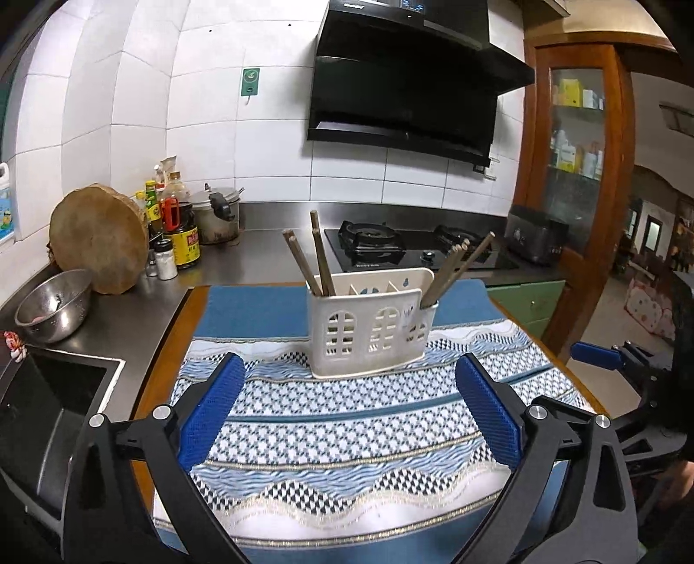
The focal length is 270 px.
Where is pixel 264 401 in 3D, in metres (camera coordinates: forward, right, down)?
(0.325, -0.116, 0.164)

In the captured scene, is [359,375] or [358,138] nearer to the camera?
[359,375]

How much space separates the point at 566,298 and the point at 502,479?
1.20 m

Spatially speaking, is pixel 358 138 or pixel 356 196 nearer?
pixel 358 138

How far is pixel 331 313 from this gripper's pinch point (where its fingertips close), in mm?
201

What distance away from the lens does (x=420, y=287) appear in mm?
428

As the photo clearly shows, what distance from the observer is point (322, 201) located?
1.11 m

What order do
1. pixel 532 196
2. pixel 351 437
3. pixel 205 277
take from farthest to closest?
pixel 532 196 → pixel 205 277 → pixel 351 437

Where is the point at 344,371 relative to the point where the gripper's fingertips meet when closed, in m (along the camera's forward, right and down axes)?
(0.254, -0.008, 0.101)

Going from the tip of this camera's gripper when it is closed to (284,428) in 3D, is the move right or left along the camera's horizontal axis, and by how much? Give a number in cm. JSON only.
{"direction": "left", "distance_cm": 8.3}

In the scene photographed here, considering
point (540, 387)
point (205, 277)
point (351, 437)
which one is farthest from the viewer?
point (205, 277)

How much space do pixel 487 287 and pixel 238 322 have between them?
805 millimetres

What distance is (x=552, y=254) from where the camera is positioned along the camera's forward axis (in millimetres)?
972

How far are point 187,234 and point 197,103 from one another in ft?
2.07

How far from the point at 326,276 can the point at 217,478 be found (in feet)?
0.90

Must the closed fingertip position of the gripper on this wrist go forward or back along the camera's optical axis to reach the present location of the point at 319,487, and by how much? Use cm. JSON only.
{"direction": "forward", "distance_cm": 9.5}

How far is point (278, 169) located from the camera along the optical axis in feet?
3.35

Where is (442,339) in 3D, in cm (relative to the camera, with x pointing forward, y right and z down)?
(47.7, 17.4, 11.0)

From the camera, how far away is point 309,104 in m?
0.92

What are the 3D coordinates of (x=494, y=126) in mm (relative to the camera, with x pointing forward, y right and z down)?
(1026, 718, -768)

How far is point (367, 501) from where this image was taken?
21.5cm

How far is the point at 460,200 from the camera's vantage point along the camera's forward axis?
4.173ft

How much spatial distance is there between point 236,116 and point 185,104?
0.25 m

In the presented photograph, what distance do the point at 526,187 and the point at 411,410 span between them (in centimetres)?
148.2

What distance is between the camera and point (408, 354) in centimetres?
41.4

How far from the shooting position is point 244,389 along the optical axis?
1.104ft

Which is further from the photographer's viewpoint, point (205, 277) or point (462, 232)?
point (462, 232)
